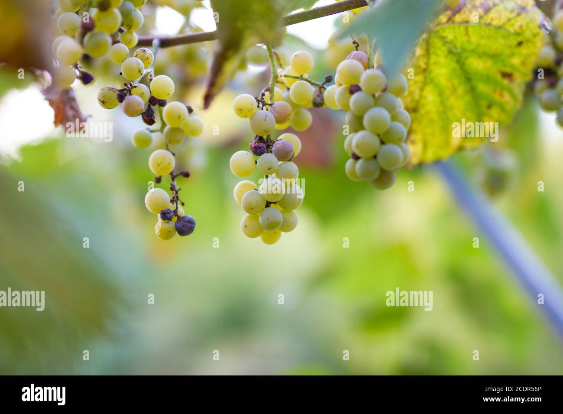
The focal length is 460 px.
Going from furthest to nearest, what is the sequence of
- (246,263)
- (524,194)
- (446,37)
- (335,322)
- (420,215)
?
(246,263)
(335,322)
(420,215)
(524,194)
(446,37)

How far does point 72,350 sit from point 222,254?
4.87 meters

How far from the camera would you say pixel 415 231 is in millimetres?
1151

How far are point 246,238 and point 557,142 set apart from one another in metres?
3.15

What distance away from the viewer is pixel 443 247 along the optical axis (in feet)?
3.89

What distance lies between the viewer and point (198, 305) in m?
6.10

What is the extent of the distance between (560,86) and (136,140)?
31 cm

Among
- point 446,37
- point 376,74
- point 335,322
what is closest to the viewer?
point 376,74

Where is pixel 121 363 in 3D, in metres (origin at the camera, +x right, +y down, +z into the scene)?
(-1.33, 1.31, 3.81)

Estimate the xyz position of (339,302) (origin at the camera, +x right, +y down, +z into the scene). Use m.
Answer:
(0.21, 0.34, 1.64)

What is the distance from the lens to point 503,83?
37 cm

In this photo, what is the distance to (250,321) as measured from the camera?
653 cm

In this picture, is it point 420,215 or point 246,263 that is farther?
point 246,263

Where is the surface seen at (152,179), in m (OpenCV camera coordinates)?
(-0.28, -0.06, 1.00)

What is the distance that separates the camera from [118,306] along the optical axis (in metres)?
0.75

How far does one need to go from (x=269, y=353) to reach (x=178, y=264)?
1.76 m

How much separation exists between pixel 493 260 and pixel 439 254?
149 mm

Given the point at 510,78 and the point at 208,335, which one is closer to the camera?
the point at 510,78

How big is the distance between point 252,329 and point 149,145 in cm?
637

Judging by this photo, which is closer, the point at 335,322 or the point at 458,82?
the point at 458,82

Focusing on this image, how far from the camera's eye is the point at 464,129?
40cm

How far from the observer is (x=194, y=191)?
1115 mm

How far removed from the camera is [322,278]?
1243mm
